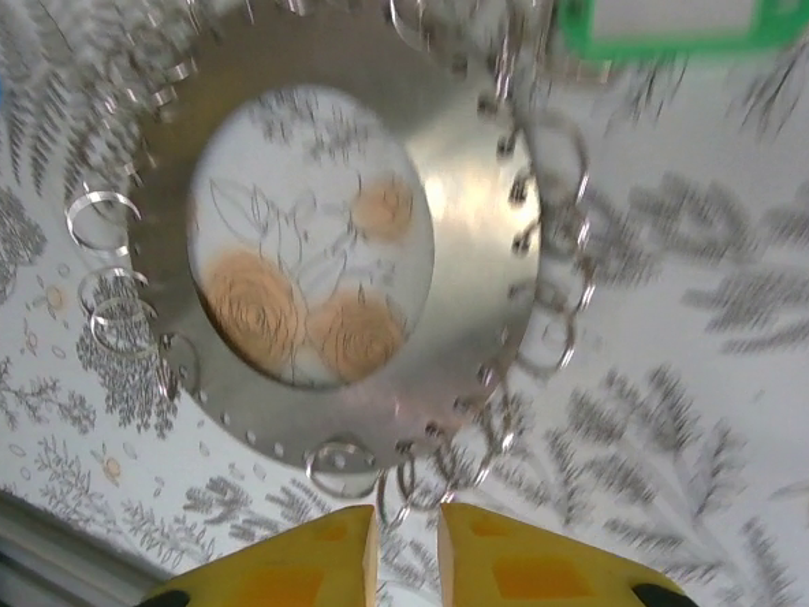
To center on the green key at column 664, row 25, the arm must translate right.
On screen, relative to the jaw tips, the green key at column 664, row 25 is higher.
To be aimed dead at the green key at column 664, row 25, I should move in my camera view up.
